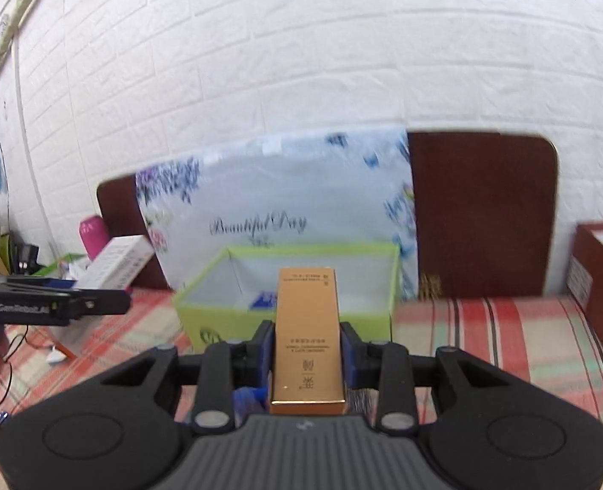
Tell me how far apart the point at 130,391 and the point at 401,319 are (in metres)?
0.407

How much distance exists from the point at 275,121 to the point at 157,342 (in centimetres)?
39.4

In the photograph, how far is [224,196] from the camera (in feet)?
1.624

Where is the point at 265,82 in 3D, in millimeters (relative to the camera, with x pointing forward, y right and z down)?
(423, -53, -239)

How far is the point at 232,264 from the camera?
21.00 inches

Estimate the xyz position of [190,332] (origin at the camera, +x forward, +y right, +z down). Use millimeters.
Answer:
(410, -154, 121)

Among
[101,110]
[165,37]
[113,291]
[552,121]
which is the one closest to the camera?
[113,291]

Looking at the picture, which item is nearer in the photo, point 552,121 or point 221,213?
point 552,121

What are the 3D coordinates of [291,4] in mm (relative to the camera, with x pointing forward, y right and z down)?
(358, -15, -346)

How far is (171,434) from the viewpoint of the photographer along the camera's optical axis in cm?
4.8

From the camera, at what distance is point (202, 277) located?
1.509 ft

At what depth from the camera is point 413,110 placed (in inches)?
14.87

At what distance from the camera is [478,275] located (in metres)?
0.413

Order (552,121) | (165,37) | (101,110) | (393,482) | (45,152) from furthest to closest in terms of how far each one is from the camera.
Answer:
(45,152)
(101,110)
(165,37)
(552,121)
(393,482)

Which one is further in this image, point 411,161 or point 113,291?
point 411,161

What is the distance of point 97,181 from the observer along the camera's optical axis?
0.620m

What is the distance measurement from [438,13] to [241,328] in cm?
48.4

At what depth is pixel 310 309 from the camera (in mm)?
138

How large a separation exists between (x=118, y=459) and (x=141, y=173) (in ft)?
1.973

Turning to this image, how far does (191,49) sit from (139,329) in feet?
1.625

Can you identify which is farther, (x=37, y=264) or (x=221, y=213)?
(x=37, y=264)

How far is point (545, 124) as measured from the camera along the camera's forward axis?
315 mm

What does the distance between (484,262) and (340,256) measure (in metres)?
0.215
